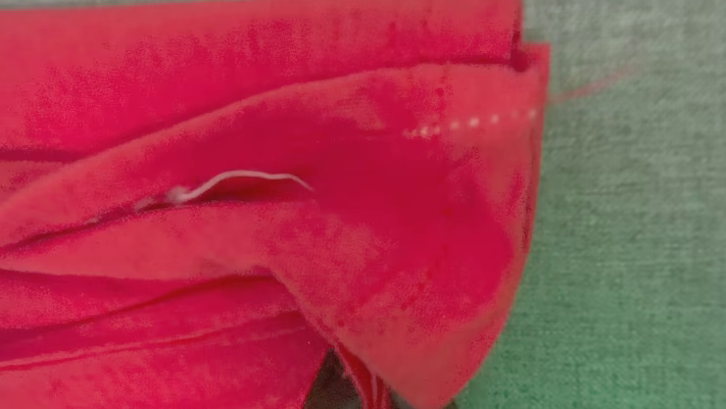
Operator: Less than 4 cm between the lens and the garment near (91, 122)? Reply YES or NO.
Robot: NO
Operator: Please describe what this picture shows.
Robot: The picture shows a close view of bunched and folded red fabric, with a line of pale stitches and a loose pale thread, resting on a greenish-grey textured surface.
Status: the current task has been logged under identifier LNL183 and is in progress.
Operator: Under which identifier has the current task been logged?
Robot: LNL183
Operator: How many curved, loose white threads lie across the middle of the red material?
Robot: One thread.
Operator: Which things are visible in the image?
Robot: Red fabric, a loose pale thread, pale stitches, and a greenish-grey woven-looking surface are visible.
